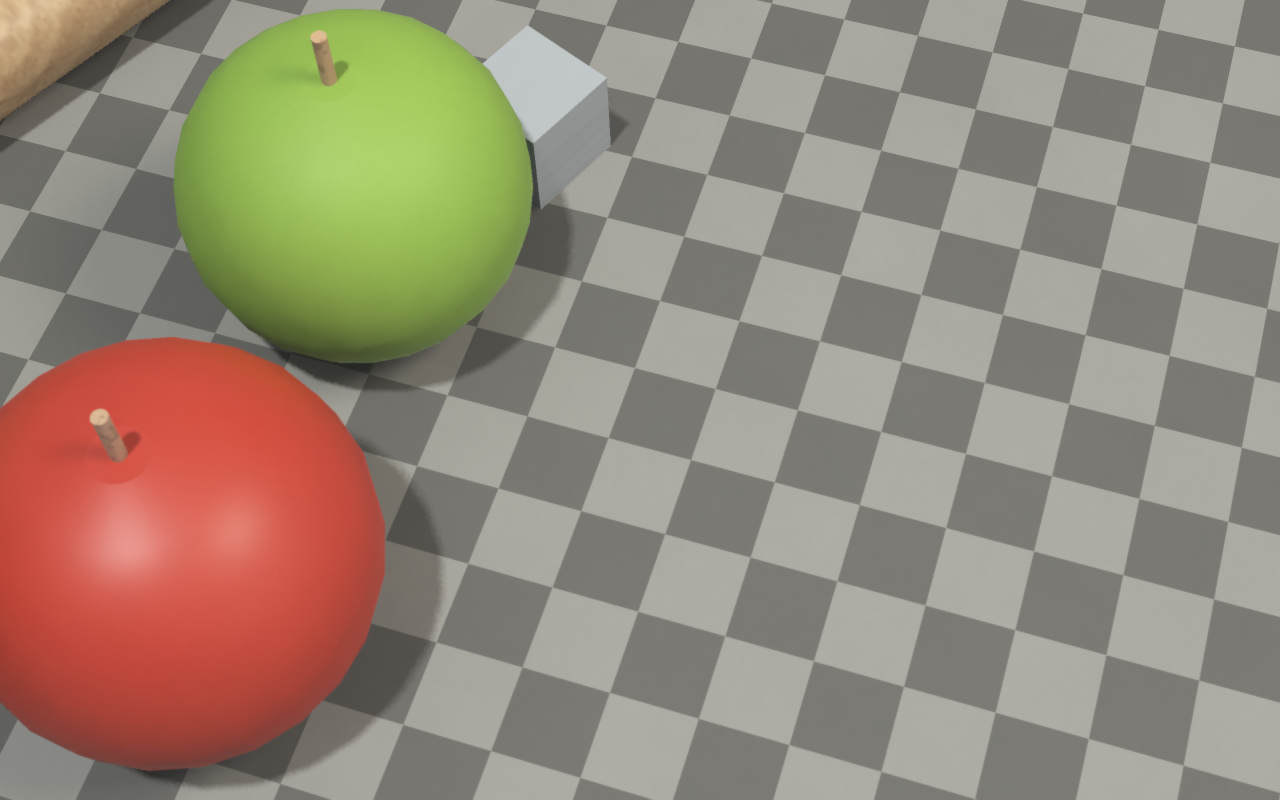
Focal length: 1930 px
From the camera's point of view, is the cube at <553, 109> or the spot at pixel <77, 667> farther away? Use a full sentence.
Of the spot at pixel <77, 667> and the cube at <553, 109>, the one sitting further away is the cube at <553, 109>.
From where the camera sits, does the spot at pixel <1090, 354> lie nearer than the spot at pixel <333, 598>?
no
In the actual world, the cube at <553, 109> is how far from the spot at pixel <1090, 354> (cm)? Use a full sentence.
The distance of the cube at <553, 109> from the spot at pixel <1090, 354> is about 10.5 centimeters.
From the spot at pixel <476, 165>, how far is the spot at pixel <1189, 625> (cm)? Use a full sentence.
The real-world distance between the spot at pixel <476, 165> and the spot at pixel <1189, 625> is approximately 13.7 centimeters.
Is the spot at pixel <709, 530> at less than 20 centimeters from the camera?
no
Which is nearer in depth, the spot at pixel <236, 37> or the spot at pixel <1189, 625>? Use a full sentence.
Between the spot at pixel <236, 37> and the spot at pixel <1189, 625>, the lens is nearest to the spot at pixel <1189, 625>.
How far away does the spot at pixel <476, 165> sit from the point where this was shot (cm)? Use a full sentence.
The depth of the spot at pixel <476, 165> is 30.8 centimeters.
